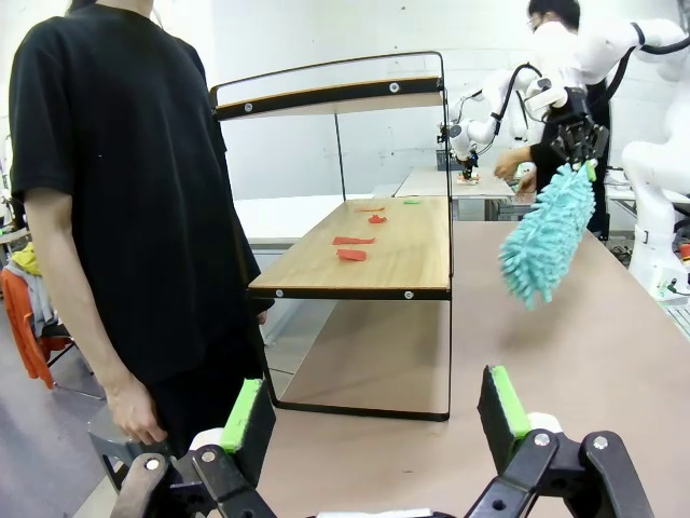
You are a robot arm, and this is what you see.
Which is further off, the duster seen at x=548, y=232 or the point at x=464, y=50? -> the point at x=464, y=50
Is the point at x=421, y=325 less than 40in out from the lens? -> yes
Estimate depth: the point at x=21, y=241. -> 68.4in
